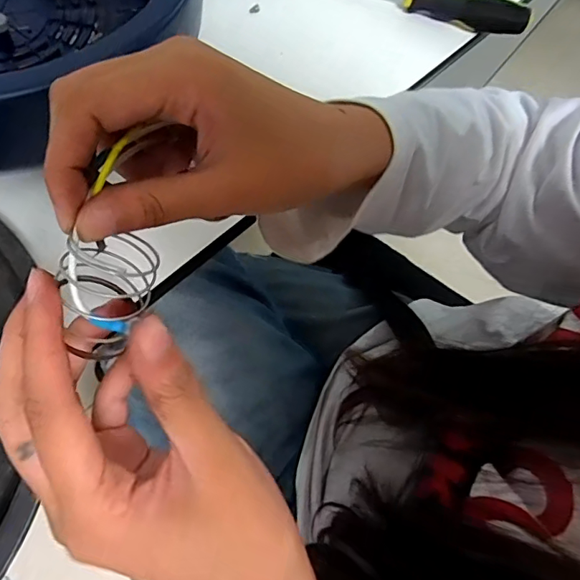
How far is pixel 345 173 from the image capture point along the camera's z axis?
0.624 feet

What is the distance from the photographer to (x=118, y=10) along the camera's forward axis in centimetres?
33.7

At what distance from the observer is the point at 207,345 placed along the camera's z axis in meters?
0.418

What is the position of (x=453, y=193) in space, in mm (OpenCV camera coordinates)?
(96, -61, 311)

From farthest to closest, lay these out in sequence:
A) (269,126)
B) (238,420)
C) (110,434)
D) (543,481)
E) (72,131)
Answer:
(238,420) → (543,481) → (110,434) → (269,126) → (72,131)

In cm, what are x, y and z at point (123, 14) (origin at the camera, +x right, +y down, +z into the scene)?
(-13.0, -21.5, 33.7)

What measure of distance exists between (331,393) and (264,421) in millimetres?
61

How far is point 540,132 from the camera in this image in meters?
0.308

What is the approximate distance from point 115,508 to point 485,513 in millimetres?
173

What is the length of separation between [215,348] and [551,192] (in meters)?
0.266

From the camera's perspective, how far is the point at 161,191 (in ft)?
0.512

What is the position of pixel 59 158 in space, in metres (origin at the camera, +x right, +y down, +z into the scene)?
(-0.073, -0.041, 0.138)

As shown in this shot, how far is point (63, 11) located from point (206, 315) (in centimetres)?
27.4

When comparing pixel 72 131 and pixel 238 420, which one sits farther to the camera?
pixel 238 420

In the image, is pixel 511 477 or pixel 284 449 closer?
pixel 511 477

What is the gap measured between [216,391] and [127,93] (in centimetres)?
31.4

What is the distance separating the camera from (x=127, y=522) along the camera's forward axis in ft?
0.480

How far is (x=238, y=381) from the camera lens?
1.396 feet

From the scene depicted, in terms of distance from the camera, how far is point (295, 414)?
1.443 ft

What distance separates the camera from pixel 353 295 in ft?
1.651

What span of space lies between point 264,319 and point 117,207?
0.313 meters

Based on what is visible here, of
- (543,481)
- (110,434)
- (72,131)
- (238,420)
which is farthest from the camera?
(238,420)
